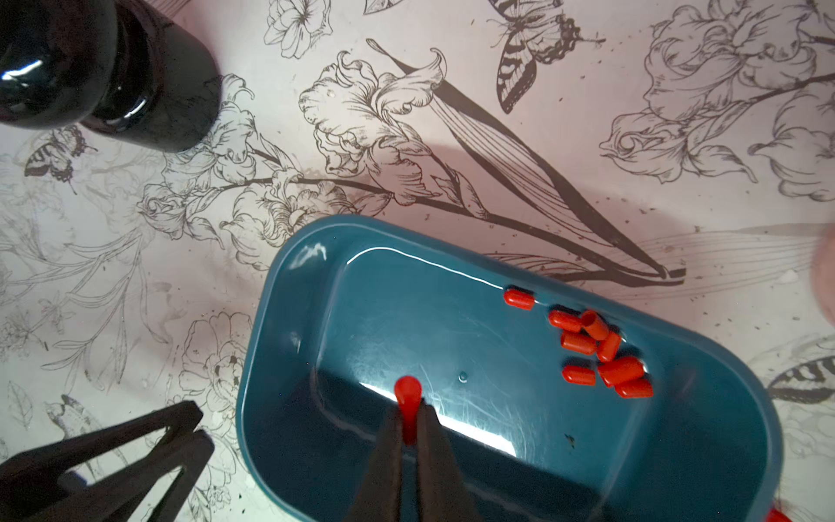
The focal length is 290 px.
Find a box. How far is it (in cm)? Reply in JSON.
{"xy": [289, 316], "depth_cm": 18.6}
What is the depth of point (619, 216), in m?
0.18
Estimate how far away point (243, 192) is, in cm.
23.5
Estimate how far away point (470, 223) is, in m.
0.20
